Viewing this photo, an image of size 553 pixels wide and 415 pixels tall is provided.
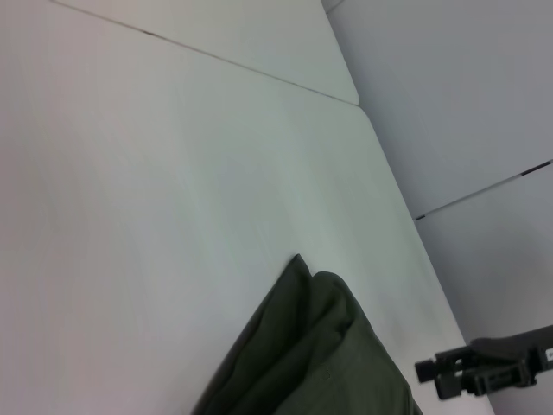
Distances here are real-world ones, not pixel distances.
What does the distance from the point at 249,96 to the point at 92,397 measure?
0.355 meters

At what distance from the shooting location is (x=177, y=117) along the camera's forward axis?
0.437 metres

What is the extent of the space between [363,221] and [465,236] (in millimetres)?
222

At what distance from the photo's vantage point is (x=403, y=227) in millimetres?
760

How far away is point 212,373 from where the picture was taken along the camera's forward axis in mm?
352

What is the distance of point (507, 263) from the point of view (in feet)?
2.496

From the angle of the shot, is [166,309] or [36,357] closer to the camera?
[36,357]

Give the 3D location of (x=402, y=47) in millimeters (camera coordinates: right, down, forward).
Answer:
(202, -252, 820)

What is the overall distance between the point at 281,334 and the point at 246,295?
0.139 ft

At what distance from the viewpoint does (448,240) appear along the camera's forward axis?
80.4 centimetres

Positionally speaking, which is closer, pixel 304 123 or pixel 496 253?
pixel 304 123

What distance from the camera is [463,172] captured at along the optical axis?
784 millimetres

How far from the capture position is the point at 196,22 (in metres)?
0.524

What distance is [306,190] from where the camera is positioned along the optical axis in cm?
56.7

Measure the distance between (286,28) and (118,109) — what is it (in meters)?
0.390

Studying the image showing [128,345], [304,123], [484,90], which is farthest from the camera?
[484,90]

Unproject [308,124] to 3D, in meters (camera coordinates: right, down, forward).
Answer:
(0.046, -0.106, 0.643)

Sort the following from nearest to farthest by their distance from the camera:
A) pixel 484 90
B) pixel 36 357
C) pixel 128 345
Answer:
pixel 36 357, pixel 128 345, pixel 484 90

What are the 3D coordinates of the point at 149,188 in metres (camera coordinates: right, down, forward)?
(-0.087, -0.016, 0.376)

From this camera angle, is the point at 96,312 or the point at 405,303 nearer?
the point at 96,312

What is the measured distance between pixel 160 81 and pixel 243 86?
0.128 metres

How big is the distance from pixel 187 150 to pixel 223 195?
1.89 inches

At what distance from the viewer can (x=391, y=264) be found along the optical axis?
67.1cm
